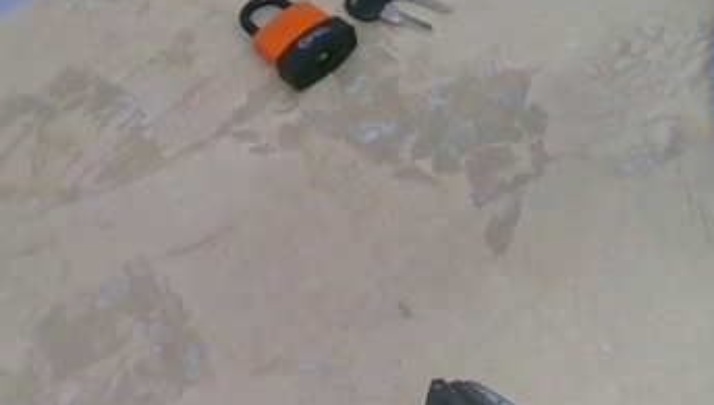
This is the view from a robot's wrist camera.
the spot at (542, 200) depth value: 46.3 centimeters
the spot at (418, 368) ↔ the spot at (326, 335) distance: 4.6 centimeters
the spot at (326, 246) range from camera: 45.6 centimeters
